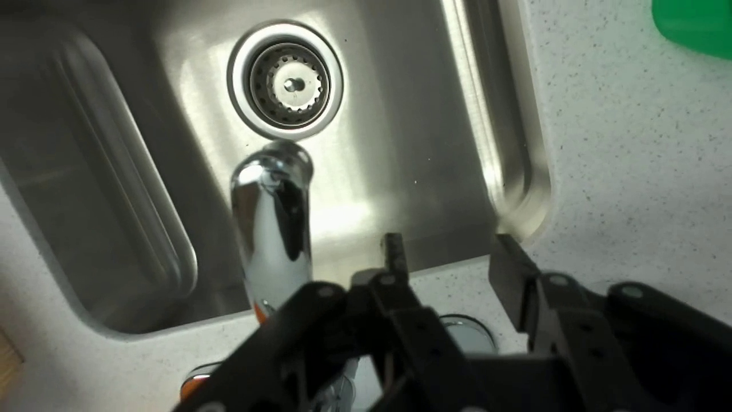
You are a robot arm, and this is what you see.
> What's the range from the camera to the spout near column 273, row 223, in centimeters? Round it.
14
> Is the distance from the camera to pixel column 173, row 218 smaller than the distance from the camera to pixel column 460, row 376? True or false?
False
> Pixel column 468, row 207 — depth, in centimeters? Round it.
43
> Which one is less deep in the scene, pixel column 595, row 329 or pixel column 385, row 195?
pixel column 595, row 329
> How far is pixel column 507, row 106 from me, looking through this camera, in centimeters? Round it.
38
> How far does the spout near column 273, row 223 sit from pixel column 468, row 207, in centimeters? Round it.
32
> Pixel column 595, row 329 from pixel column 385, row 195, distance, in centimeters? Round it.
36
